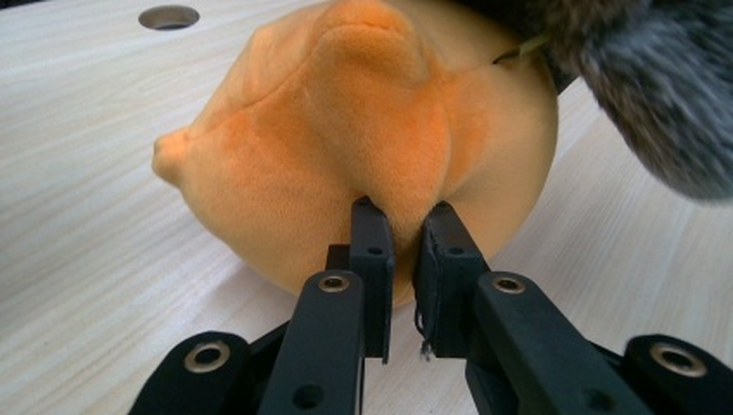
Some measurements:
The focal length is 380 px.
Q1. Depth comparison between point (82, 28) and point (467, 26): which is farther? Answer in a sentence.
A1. I think point (82, 28).

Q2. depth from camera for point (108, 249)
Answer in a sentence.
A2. It's roughly 17.9 cm from the lens.

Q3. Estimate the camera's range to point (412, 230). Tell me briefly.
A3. Looks like 9.6 cm.

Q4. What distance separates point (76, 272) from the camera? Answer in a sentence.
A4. I'd say 17.1 cm.

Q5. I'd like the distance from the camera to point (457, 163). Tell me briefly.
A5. Close to 9.9 cm.

